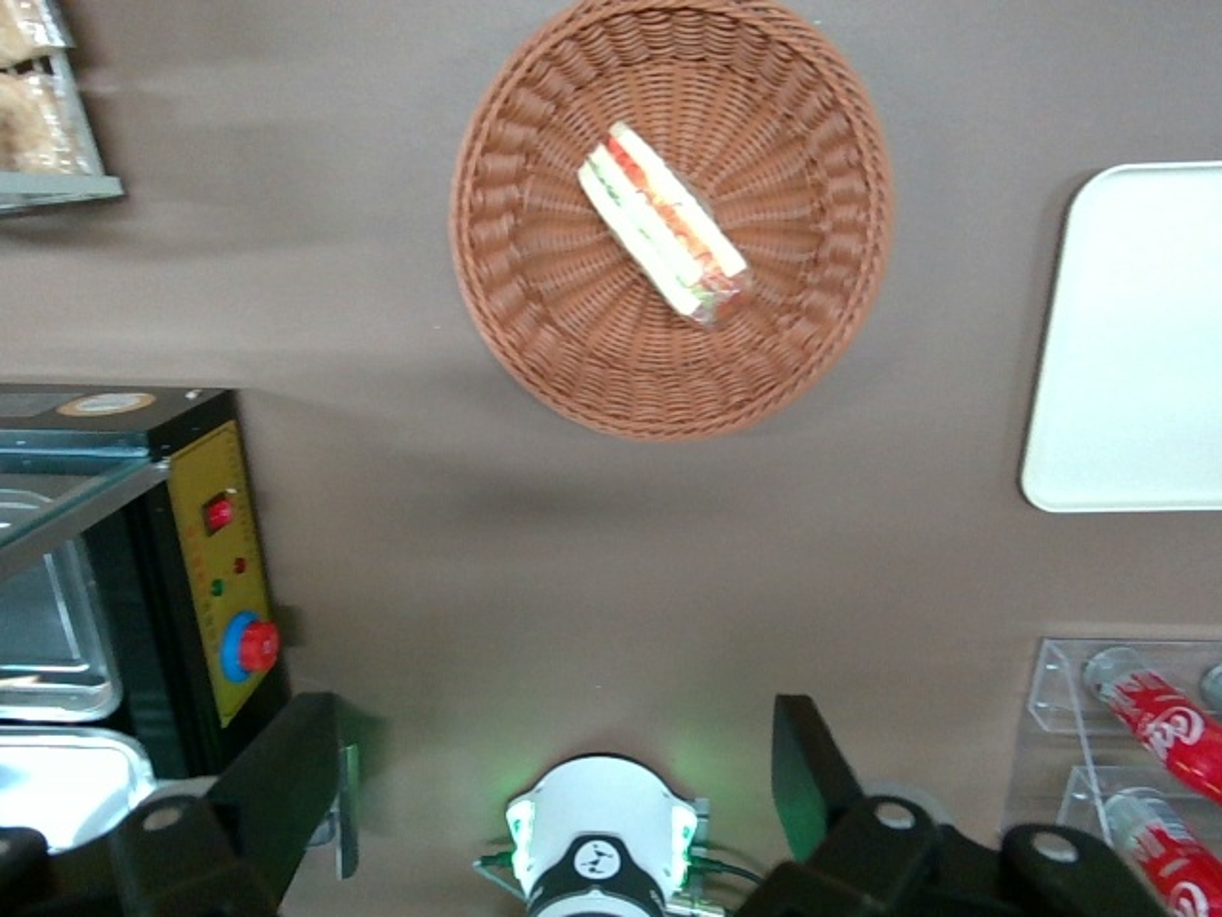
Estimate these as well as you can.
- If the tray at (1137, 344) slid sideways at a constant speed, which way, left or right, would get it out of the photo sooner?
[1] right
[2] left
- 1
- Where would the tray at (1137, 344) land, bottom or top, once the image is given a quarter-turn counterclockwise?
[1] top
[2] bottom
- 1
